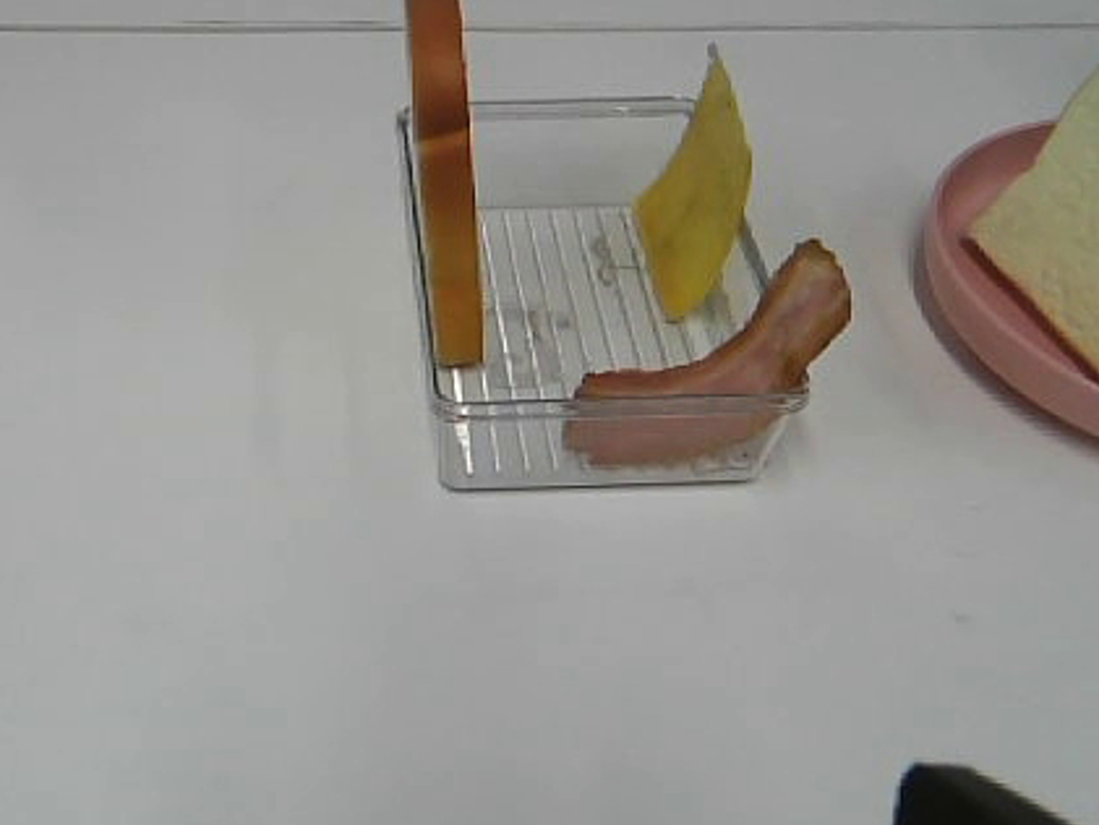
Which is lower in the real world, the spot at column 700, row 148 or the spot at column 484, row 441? spot at column 484, row 441
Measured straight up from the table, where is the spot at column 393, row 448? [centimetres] 0.0
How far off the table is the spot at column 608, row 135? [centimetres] 3.0
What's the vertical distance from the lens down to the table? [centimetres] 36.0
